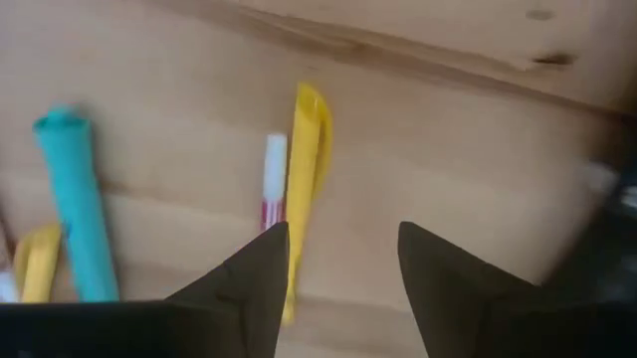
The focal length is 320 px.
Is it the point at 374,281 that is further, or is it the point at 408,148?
the point at 374,281

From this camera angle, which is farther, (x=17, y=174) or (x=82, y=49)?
(x=17, y=174)

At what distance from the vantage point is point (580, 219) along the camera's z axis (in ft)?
0.526

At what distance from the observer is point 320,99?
0.131 m

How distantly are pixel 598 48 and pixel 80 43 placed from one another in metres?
0.198

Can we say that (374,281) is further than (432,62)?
Yes

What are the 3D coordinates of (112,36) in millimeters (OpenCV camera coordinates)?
(-77, -55, 121)

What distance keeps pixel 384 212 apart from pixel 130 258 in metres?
0.137

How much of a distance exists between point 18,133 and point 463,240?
0.214 metres

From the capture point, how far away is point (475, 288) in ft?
0.211

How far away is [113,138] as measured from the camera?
14.0 centimetres

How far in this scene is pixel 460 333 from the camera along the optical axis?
7.0cm

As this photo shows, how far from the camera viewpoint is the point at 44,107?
0.134 meters

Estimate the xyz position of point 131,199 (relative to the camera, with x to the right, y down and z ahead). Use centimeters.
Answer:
(-8.9, 0.9, 15.5)

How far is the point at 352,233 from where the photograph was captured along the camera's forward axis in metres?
0.165

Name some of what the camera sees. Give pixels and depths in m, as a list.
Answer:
- yellow marker [306, 170]: 0.140 m
- red-and-white marker [273, 179]: 0.148 m
- teal marker [76, 199]: 0.139 m

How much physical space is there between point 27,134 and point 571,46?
22.7 centimetres

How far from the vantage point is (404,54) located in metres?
0.124
